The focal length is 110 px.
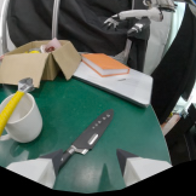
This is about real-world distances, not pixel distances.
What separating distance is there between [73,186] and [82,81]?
35.3 cm

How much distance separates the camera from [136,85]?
1.362ft

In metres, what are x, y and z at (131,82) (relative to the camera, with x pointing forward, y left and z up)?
(0.424, -0.140, 0.063)

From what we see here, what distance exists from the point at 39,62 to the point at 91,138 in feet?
0.919

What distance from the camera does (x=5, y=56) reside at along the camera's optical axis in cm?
28.0

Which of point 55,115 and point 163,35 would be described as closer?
point 55,115

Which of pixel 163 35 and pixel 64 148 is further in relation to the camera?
pixel 163 35

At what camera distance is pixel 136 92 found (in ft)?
1.212

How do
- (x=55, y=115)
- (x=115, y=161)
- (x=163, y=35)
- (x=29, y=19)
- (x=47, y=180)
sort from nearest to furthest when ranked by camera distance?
(x=47, y=180) → (x=115, y=161) → (x=55, y=115) → (x=29, y=19) → (x=163, y=35)

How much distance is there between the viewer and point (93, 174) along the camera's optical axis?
165 millimetres

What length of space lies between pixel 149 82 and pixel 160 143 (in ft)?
0.977

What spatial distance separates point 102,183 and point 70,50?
51.6cm

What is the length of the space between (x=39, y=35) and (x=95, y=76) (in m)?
0.594

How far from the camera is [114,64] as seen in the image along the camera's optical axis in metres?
0.479

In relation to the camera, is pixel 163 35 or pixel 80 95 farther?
pixel 163 35

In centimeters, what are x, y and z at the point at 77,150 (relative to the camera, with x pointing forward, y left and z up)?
(19.4, 3.9, -10.7)

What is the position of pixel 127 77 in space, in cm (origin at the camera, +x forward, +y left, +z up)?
(45.8, -13.4, 8.9)

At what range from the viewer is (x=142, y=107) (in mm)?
350

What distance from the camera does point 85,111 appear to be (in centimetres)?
29.3

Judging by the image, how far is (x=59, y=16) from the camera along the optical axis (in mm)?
491

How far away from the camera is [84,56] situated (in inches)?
20.78

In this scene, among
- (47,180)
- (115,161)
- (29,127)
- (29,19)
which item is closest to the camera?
(47,180)

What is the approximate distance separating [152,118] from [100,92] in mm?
203
